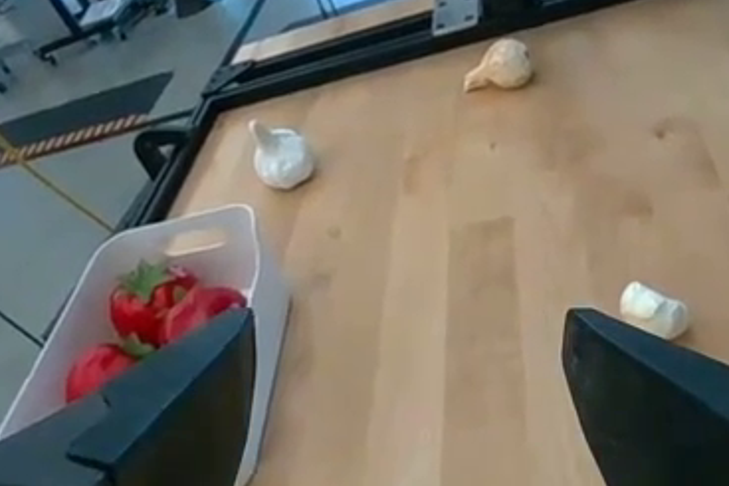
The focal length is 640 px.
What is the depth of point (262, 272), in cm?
44.9
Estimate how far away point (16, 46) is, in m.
4.824
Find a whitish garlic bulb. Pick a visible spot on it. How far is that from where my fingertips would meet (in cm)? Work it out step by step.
Where the fingertips would meet: pixel (417, 346), depth ≈ 11.0 cm
Whitish garlic bulb: pixel (658, 314), depth ≈ 34.2 cm
Ahead = object depth - fingertip depth = 34.2 - 11.0 = 23.2 cm
Right of the fingertips ≈ 15.1 cm
Down from the fingertips ≈ 2.4 cm
Straight-line distance = √(ahead² + right² + down²) = √(23.2² + 15.1² + 2.4²) = 27.8 cm
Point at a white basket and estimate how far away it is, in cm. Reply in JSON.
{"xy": [226, 260], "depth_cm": 49.3}
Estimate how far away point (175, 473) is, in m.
0.073
